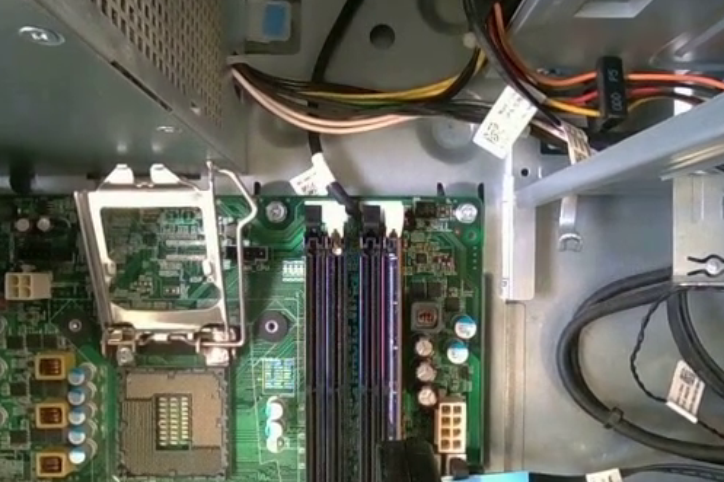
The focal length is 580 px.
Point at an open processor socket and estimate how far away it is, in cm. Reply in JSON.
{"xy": [174, 423], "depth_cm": 22.1}
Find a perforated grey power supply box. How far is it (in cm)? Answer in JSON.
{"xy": [44, 57], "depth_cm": 9.9}
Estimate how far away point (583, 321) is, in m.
0.23
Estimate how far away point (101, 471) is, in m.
0.22
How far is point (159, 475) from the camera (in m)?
0.22
